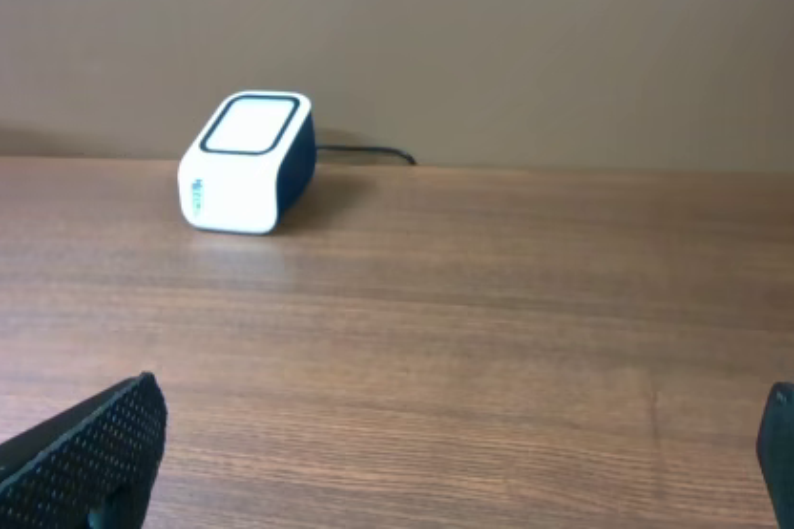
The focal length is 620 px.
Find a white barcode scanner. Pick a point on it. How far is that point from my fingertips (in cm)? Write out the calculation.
Where the fingertips would meet: at (460, 410), depth: about 9.5 cm
White barcode scanner: at (249, 159), depth: about 50.7 cm
Forward = object depth - fingertip depth = 50.7 - 9.5 = 41.2 cm
Right of the fingertips: about -17.4 cm
Down from the fingertips: about -5.4 cm
Total distance = sqrt(forward^2 + right^2 + down^2) = sqrt(41.2^2 + (-17.4)^2 + (-5.4)^2) = 45.0 cm
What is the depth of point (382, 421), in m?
0.332
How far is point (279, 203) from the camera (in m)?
0.510
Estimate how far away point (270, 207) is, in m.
0.503
